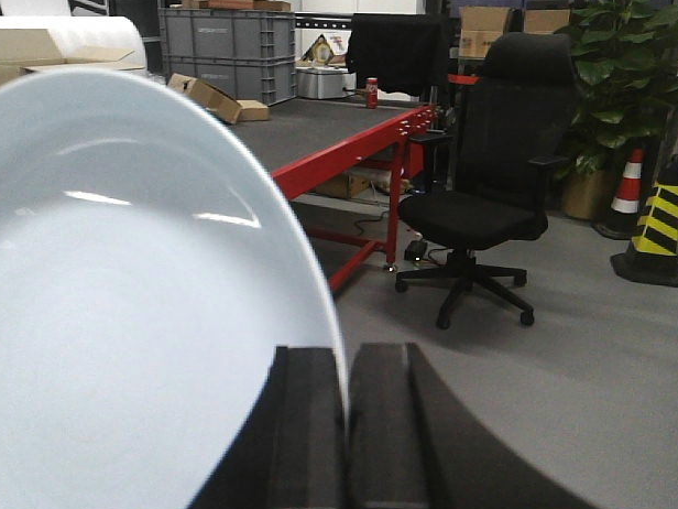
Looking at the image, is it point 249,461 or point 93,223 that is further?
point 93,223

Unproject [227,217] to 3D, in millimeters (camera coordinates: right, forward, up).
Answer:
(-33, 163, 11)

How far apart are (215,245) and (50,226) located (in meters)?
0.06

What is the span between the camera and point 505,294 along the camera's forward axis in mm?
2258

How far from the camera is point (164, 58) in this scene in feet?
8.21

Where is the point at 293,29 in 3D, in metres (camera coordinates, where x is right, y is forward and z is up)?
(-0.221, 2.629, 1.096)

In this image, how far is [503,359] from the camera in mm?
2005

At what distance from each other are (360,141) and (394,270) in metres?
0.82

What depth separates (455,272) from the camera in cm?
237.6

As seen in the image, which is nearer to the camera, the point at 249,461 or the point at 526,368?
the point at 249,461

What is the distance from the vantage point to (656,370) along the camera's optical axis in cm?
194.5

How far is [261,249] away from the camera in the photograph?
0.16 metres

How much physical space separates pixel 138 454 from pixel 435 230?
1.96 metres

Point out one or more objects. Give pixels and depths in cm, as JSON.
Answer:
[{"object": "white plate", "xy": [134, 318], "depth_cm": 16.7}]

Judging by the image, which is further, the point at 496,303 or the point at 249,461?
the point at 496,303

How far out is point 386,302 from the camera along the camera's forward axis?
2.39 meters

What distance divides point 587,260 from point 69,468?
2948 millimetres

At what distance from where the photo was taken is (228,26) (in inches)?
95.39
